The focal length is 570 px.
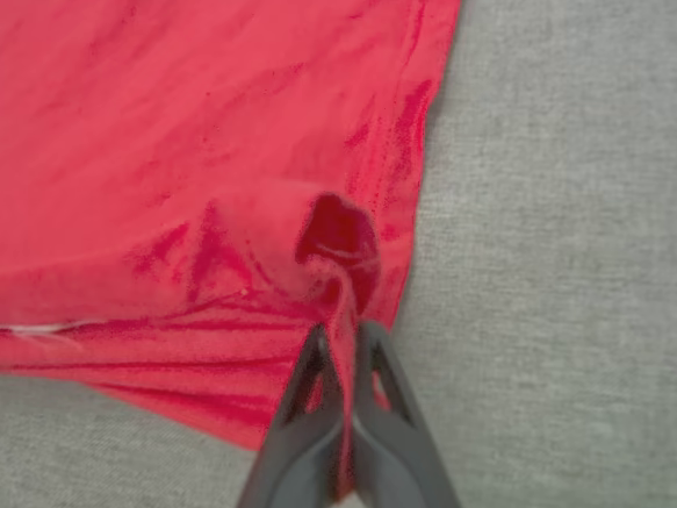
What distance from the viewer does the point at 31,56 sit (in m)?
0.25

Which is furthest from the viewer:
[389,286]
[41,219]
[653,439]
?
[41,219]

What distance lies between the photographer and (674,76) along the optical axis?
0.18m

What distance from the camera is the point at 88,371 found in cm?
16.7

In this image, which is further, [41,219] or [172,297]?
[41,219]

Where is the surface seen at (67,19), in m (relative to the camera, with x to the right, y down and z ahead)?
(-0.116, -0.100, 0.253)

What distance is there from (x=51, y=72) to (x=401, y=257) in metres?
0.17

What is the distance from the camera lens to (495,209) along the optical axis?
0.537 feet

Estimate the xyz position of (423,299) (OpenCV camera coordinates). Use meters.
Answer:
(0.023, 0.012, 0.155)

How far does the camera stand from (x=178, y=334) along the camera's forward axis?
16.1 centimetres

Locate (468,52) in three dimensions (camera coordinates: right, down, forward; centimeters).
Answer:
(4.3, -6.6, 19.6)

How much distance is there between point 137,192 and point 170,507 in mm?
101

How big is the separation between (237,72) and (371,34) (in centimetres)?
4.9

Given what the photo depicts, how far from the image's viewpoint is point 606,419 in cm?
13.3

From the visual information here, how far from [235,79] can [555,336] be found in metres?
0.14

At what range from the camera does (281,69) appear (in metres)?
0.21

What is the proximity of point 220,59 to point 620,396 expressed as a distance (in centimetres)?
17.4

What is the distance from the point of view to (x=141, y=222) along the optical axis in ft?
0.61

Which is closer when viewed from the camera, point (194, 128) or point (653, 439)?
point (653, 439)

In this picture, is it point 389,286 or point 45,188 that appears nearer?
point 389,286

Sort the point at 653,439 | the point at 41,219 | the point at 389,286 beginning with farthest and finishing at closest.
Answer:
1. the point at 41,219
2. the point at 389,286
3. the point at 653,439

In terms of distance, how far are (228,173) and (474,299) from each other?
0.09 meters

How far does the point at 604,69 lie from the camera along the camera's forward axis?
0.596 feet
